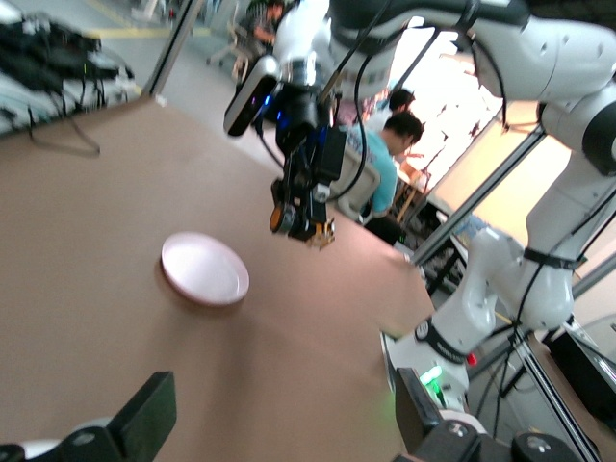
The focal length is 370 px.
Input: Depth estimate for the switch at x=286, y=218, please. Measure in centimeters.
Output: 48.7 cm
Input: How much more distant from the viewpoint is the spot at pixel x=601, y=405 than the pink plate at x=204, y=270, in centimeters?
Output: 70.0 cm
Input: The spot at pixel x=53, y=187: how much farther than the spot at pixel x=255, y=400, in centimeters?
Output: 10.3 cm
